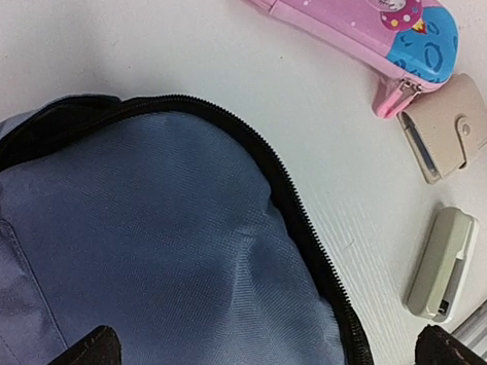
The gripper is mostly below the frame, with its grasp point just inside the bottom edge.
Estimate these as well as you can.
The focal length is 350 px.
The blue fabric @ [159, 268] - right of the hand or not? (Y/N)
N.
if the hand moves 0.03 meters straight ahead, does it still fall short of the blue fabric @ [159, 268]
(Y/N)
Y.
